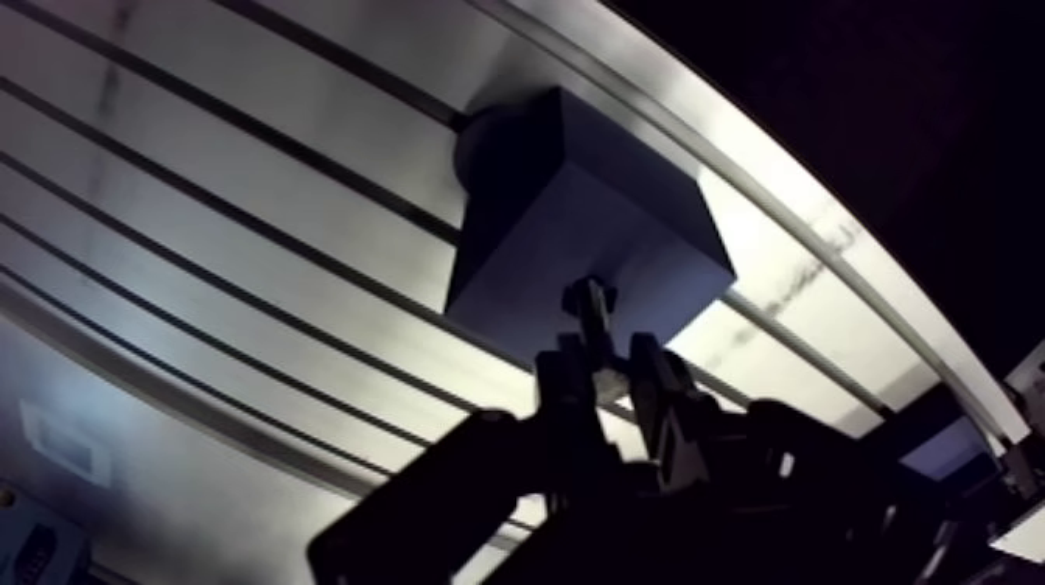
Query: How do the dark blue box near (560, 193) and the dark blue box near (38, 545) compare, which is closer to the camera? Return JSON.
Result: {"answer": "dark blue box near (560, 193)"}
